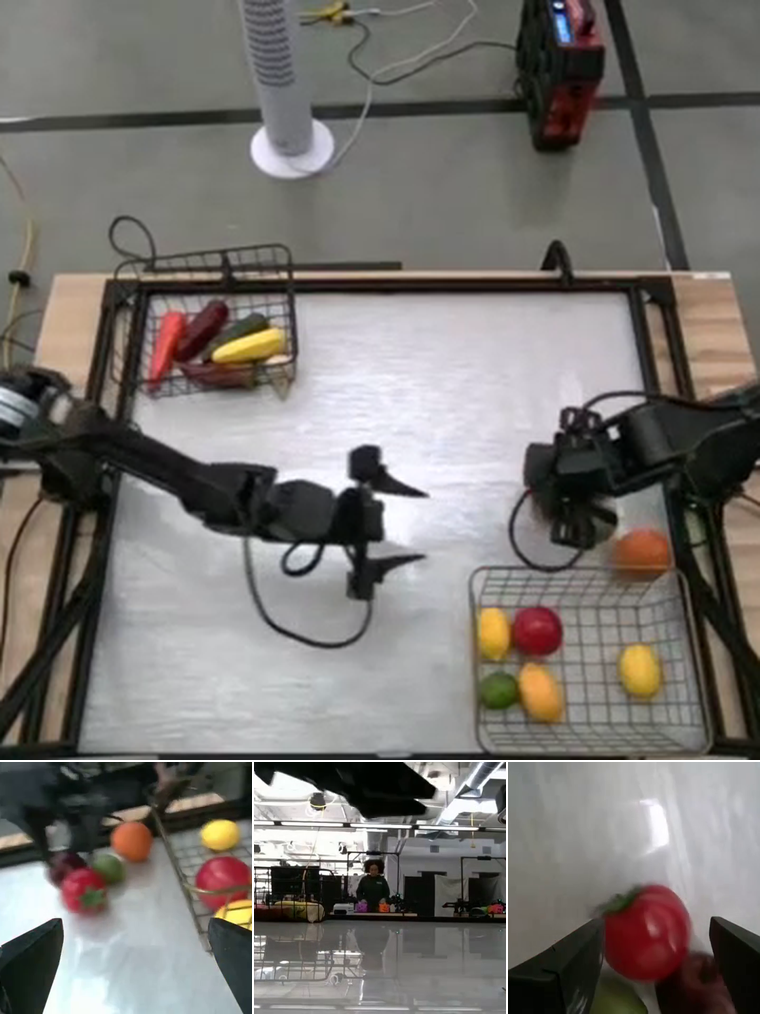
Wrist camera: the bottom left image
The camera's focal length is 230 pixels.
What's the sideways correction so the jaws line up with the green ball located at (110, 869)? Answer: Left 1.9 cm.
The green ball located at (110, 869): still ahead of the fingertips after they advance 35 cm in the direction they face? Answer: No.
